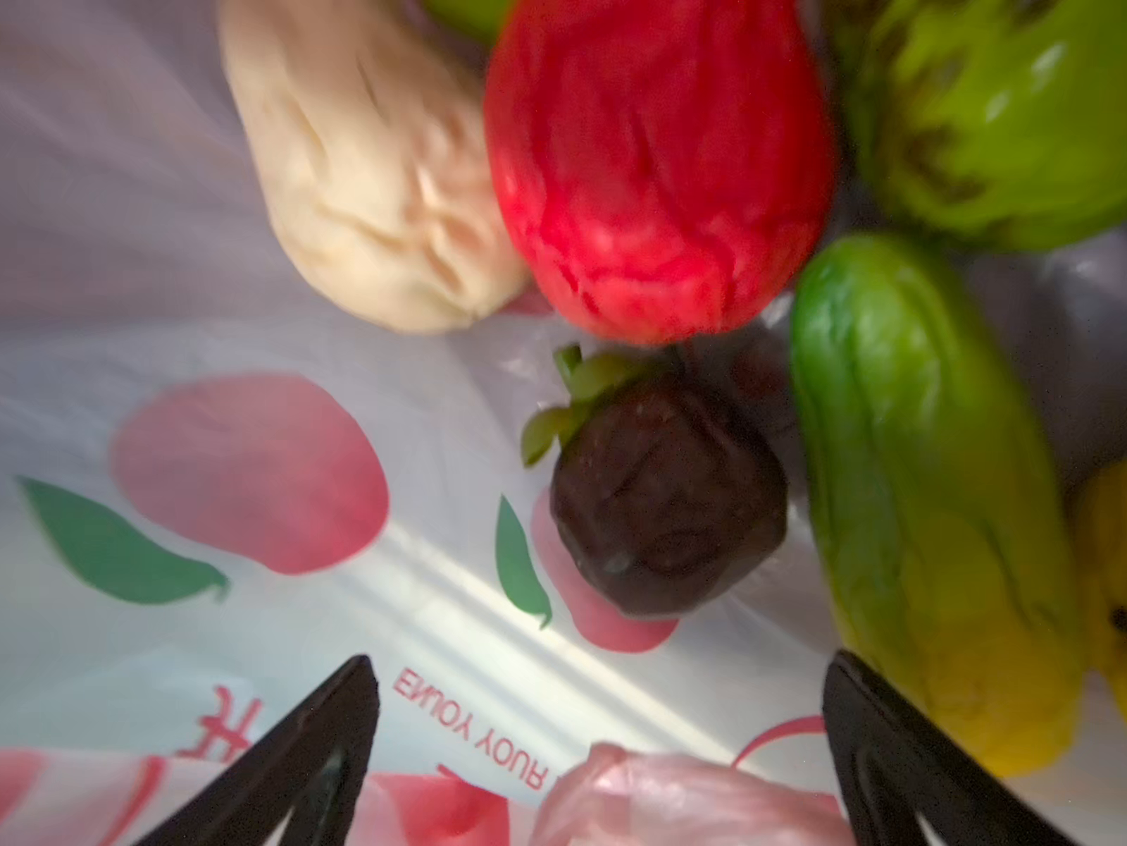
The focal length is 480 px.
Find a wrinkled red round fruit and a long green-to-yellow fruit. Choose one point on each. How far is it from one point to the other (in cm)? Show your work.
Wrinkled red round fruit: pixel (661, 139), depth ≈ 8.1 cm
Long green-to-yellow fruit: pixel (906, 445), depth ≈ 9.5 cm
Offset in the image plane ≈ 7.1 cm
Depth offset = 9.5 − 8.1 = 1.4 cm
Total distance = √(offset in the image plane² + depth offset²) = √(7.1² + 1.4²) = 7.2 cm
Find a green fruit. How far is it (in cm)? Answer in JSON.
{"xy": [1032, 115], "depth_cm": 7.1}
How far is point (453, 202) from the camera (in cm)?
10.7
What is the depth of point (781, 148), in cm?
8.2
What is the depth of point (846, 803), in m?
0.088
